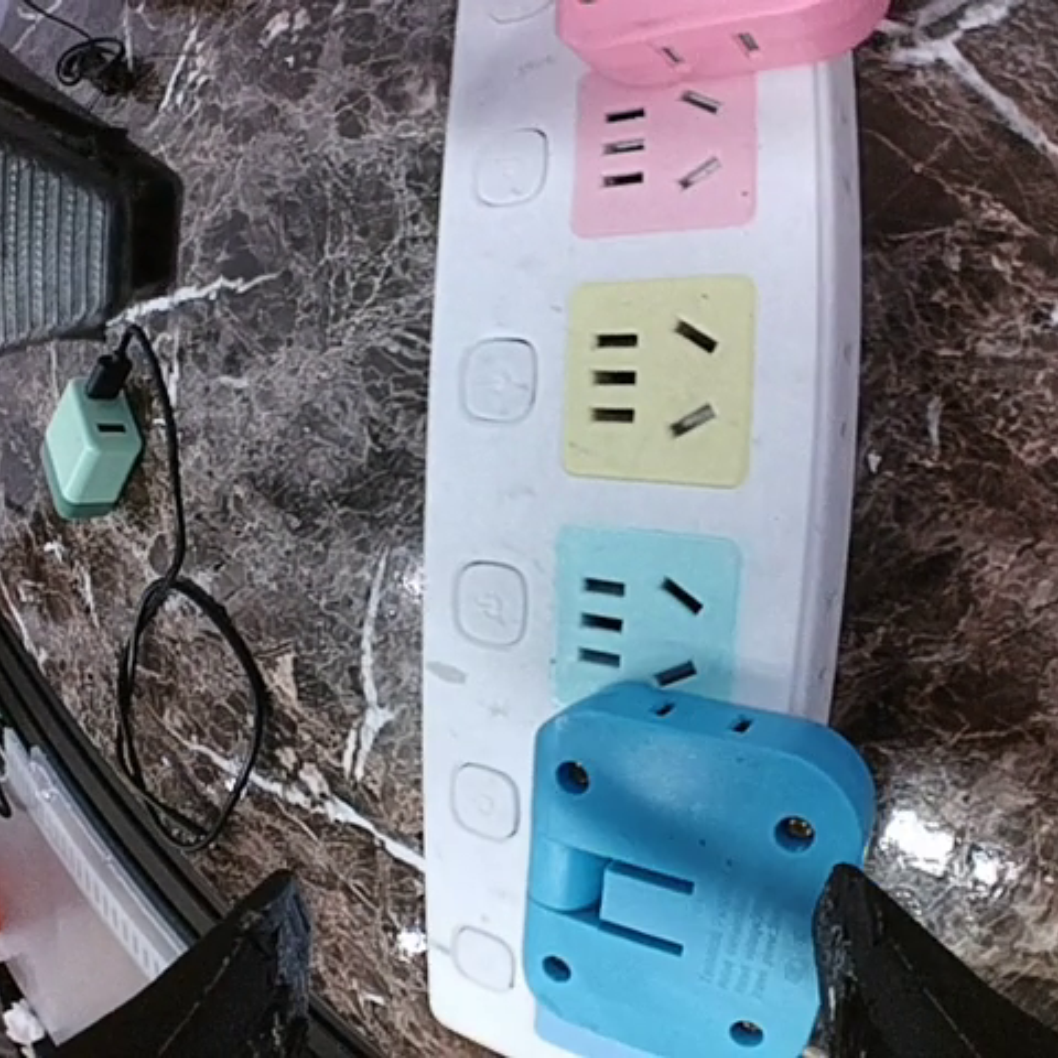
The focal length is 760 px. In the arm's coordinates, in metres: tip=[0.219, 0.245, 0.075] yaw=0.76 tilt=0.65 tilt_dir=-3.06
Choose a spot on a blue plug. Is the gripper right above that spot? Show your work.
Blue plug: at (697, 821)
Going straight down, the gripper lands at: (628, 856)
Offset right in the image ≈ 0.011 m
Offset up in the image ≈ 0.009 m
Image right, in the arm's axes = (cos(yaw), sin(yaw)) = (cos(0.76), sin(0.76)) = (0.725, 0.689)
Image up, in the arm's axes = (-sin(yaw), cos(yaw)) = (-0.689, 0.725)
Move = offset right · image right + offset up · image up = 0.011 · (0.725, 0.689) + 0.009 · (-0.689, 0.725) = (0.002, 0.014) m
New position = tip + move = (0.219, 0.245) + (0.002, 0.014) = (0.221, 0.259) m
Length of the move = √(0.002² + 0.014²) = 0.014 m
Lined up (within 0.02 m)? 0.014 < 0.02, so yes
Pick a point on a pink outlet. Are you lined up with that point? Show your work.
Pink outlet: at (666, 155)
Going straight down, the gripper lands at: (628, 856)
Offset right in the image ≈ 0.001 m
Offset up in the image ≈ 0.114 m
Image right, in the arm's axes = (cos(yaw), sin(yaw)) = (cos(0.76), sin(0.76)) = (0.725, 0.689)
Image up, in the arm's axes = (-sin(yaw), cos(yaw)) = (-0.689, 0.725)
Move = offset right · image right + offset up · image up = 0.001 · (0.725, 0.689) + 0.114 · (-0.689, 0.725) = (-0.078, 0.083) m
New position = tip + move = (0.219, 0.245) + (-0.078, 0.083) = (0.141, 0.328) m
Length of the move = √((-0.078)² + 0.083²) = 0.114 m
Lined up (within 0.02 m)? 0.114 ≥ 0.02, so no
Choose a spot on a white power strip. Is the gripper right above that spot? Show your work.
White power strip: at (521, 527)
Going straight down, the gripper lands at: (628, 856)
Offset right in the image ≈ -0.030 m
Offset up in the image ≈ 0.050 m
Image right, in the arm's axes = (cos(yaw), sin(yaw)) = (cos(0.76), sin(0.76)) = (0.725, 0.689)
Image up, in the arm's axes = (-sin(yaw), cos(yaw)) = (-0.689, 0.725)
Move = offset right · image right + offset up · image up = -0.030 · (0.725, 0.689) + 0.050 · (-0.689, 0.725) = (-0.056, 0.016) m
New position = tip + move = (0.219, 0.245) + (-0.056, 0.016) = (0.163, 0.261) m
Length of the move = √((-0.056)² + 0.016²) = 0.058 m
Lined up (within 0.02 m)? 0.058 ≥ 0.02, so no
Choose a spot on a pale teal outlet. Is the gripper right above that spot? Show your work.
Pale teal outlet: at (649, 600)
Going straight down, the gripper lands at: (628, 856)
Offset right in the image ≈ -0.005 m, ignoring height (the point only appears right of the landing spot because of the viewpoint)
Offset up in the image ≈ 0.039 m
Image right, in the arm's axes = (cos(yaw), sin(yaw)) = (cos(0.76), sin(0.76)) = (0.725, 0.689)
Image up, in the arm's axes = (-sin(yaw), cos(yaw)) = (-0.689, 0.725)
Move = offset right · image right + offset up · image up = -0.005 · (0.725, 0.689) + 0.039 · (-0.689, 0.725) = (-0.030, 0.025) m
New position = tip + move = (0.219, 0.245) + (-0.030, 0.025) = (0.189, 0.270) m
Length of the move = √((-0.030)² + 0.025²) = 0.039 m
Lined up (within 0.02 m)? 0.039 ≥ 0.02, so no
